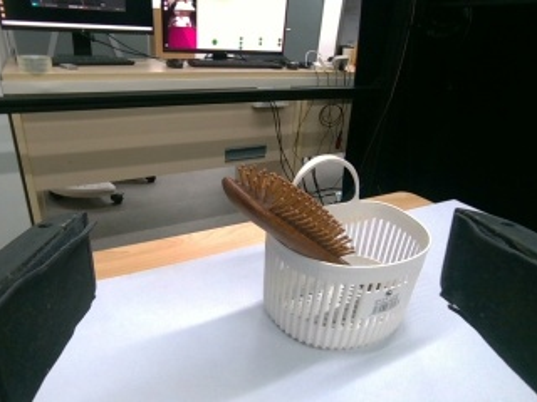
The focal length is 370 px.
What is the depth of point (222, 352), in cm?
33.3
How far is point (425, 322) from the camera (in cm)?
38.0
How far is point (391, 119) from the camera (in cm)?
146.0
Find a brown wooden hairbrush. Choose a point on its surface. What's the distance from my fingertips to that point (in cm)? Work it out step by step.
Where the fingertips would meet: pixel (260, 225), depth ~ 11.4 cm
Brown wooden hairbrush: pixel (281, 208), depth ~ 27.4 cm
Forward = object depth - fingertip depth = 27.4 - 11.4 = 16.0 cm
Right of the fingertips ~ 2.9 cm
Down from the fingertips ~ -0.2 cm
Straight-line distance = sqrt(forward**2 + right**2 + down**2) = sqrt(16.0**2 + 2.9**2 + (-0.2)**2) = 16.3 cm
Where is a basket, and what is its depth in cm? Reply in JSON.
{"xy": [336, 305], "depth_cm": 31.1}
